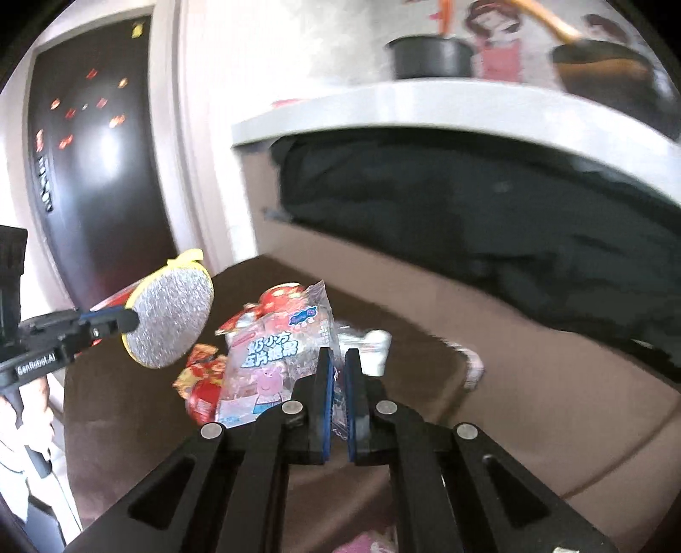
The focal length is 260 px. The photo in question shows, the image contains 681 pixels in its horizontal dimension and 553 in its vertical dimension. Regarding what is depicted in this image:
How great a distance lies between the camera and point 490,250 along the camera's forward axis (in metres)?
0.223

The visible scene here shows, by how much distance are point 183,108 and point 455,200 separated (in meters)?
0.557

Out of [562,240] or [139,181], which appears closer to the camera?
[562,240]

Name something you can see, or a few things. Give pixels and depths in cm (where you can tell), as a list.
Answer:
- brown cushion [426, 383]: 29.2 cm
- red packets [204, 383]: 24.3 cm
- clear snack wrapper [273, 357]

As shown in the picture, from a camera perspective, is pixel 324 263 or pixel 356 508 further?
pixel 324 263

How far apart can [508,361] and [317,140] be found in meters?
0.410

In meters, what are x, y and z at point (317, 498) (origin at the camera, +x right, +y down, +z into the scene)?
(-0.020, 0.195, 0.184)

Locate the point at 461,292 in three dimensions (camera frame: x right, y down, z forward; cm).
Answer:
(15.2, 0.6, 30.4)

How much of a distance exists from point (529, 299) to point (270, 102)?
658 mm

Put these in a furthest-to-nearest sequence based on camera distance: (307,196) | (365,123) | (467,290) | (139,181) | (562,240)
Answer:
(139,181) > (307,196) > (467,290) > (365,123) > (562,240)

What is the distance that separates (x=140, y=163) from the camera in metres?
1.169

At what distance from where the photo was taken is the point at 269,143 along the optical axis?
1.425 ft

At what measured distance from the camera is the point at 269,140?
429mm

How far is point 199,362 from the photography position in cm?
30.5

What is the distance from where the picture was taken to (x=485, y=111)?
0.549 ft

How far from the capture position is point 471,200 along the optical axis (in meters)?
0.224

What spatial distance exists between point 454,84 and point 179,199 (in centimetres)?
181.7

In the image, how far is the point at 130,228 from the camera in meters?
1.299
